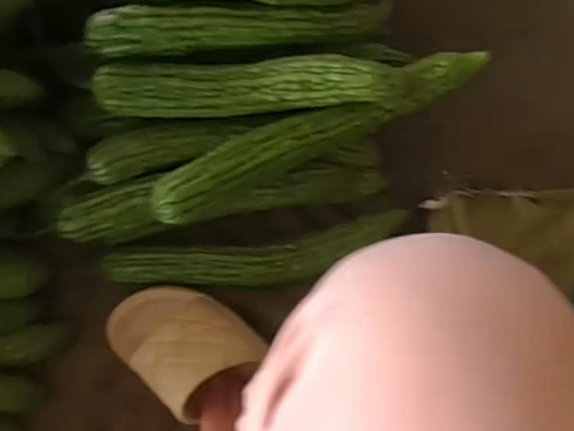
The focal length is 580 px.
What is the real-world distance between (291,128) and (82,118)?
0.735 feet

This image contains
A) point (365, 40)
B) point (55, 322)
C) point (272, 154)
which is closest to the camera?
point (272, 154)

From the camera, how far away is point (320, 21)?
0.517 meters

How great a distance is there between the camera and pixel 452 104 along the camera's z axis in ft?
2.106

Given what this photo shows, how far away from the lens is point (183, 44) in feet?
1.719

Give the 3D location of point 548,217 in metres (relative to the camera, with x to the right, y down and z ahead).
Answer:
(0.257, 0.002, 0.554)

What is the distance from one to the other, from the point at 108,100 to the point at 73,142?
3.43 inches

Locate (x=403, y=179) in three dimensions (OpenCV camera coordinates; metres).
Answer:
(0.131, -0.040, 0.644)

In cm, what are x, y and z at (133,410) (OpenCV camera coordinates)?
(-15.7, 20.0, 58.5)

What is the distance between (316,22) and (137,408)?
0.413 m

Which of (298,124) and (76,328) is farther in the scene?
(76,328)

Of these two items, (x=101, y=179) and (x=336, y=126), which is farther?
(x=101, y=179)

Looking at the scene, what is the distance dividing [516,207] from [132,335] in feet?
1.294

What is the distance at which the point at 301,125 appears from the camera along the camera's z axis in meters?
0.503

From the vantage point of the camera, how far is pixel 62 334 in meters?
0.604

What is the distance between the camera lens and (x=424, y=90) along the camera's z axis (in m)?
0.499

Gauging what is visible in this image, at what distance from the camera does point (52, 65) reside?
57.0 cm

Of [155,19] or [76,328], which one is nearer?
[155,19]

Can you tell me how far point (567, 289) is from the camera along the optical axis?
21.94 inches

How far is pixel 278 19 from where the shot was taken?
0.507m

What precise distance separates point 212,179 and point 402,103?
172 mm

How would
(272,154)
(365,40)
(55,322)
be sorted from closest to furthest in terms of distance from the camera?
(272,154) < (365,40) < (55,322)

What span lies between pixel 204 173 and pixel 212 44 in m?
0.121
